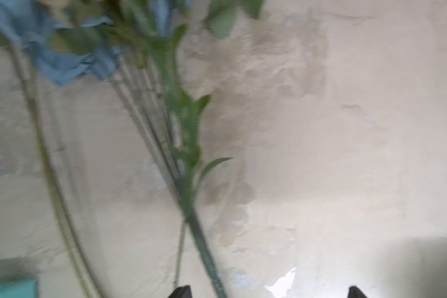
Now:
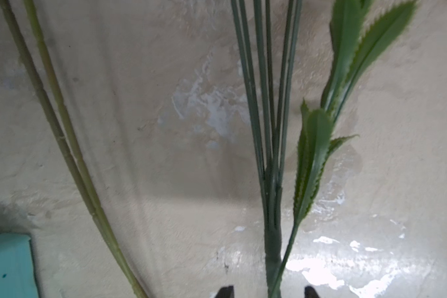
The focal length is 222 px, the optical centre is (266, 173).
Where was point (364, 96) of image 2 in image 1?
[247, 151]
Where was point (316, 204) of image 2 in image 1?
[230, 224]
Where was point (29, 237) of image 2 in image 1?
[34, 280]
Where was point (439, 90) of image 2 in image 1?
[292, 140]
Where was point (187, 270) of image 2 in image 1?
[145, 290]
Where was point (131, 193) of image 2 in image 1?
[105, 237]
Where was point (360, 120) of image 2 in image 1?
[248, 165]
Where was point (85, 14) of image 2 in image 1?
[83, 131]
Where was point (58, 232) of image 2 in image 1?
[56, 273]
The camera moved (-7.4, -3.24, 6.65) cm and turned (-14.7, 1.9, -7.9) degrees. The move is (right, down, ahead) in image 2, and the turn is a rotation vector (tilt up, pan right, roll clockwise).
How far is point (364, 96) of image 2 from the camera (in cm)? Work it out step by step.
In image 1: (247, 151)
Lens distortion: small, but non-square pixels can throw off triangulation
Depth ≈ 12.7 cm
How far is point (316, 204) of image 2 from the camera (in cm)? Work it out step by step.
In image 1: (230, 224)
Lens distortion: small
Corrected for the turn = (230, 224) rotated by (14.7, -1.9, 7.9) degrees = (221, 161)
Disparity in x = 221 - 316 = -95 px
Pixels from centre = 221 - 266 = -45 px
Depth = (focal length · move right - pixels from centre · move ahead) / disparity = (222 · (-7.4) - (-45) · 6.65) / (-95) = (-1642.8 - (-299.25)) / (-95) = -1343.55 / (-95) = 14.1 cm
